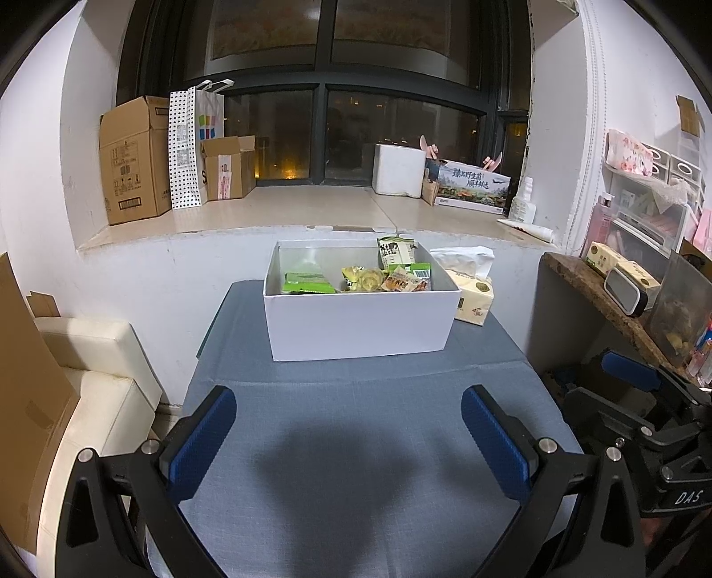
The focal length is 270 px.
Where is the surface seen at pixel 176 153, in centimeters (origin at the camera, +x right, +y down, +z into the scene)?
(-53.3, -47.2, 61.3)

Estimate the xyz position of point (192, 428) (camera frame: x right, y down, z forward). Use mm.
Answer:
(-53, 41, 74)

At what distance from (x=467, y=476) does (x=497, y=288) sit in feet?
1.912

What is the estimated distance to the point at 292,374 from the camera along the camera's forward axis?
1.289 ft

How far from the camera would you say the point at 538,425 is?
12.49 inches

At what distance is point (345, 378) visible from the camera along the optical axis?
39.4cm

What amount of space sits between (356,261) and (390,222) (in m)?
0.156

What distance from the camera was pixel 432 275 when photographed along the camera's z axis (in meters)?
0.488

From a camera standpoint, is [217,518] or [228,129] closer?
[217,518]

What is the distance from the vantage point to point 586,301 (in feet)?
2.601

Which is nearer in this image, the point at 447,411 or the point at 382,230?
the point at 447,411

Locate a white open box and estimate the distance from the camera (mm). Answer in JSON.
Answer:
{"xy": [356, 324], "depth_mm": 389}

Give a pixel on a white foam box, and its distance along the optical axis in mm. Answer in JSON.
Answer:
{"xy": [398, 169], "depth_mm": 842}

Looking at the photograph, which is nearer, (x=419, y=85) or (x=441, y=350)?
(x=441, y=350)

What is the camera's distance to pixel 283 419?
325 millimetres

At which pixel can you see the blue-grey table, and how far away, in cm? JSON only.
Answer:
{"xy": [356, 436], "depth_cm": 31.4}

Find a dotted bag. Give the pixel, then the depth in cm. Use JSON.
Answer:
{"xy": [187, 147], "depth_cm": 61.4}

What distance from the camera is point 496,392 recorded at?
376mm

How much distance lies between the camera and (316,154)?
3.074ft

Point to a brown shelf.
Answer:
(596,289)

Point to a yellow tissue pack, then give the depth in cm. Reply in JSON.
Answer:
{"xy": [475, 293], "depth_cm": 48.3}

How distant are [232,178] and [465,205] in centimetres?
79.6

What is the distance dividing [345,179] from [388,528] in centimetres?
111.3
